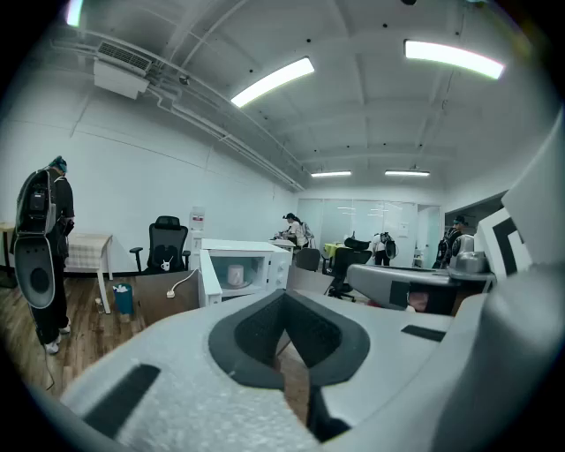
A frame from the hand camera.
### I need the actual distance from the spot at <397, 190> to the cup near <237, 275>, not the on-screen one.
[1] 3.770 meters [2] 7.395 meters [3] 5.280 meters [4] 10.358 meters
[3] 5.280 meters

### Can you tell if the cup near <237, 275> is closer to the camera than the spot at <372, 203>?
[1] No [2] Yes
[2] Yes

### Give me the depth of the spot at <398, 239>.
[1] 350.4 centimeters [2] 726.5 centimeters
[1] 350.4 centimeters

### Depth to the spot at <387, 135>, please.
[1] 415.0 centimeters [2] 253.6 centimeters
[2] 253.6 centimeters

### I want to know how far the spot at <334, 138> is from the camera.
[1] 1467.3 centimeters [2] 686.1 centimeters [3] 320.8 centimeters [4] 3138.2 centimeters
[3] 320.8 centimeters

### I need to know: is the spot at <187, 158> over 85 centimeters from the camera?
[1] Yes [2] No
[1] Yes

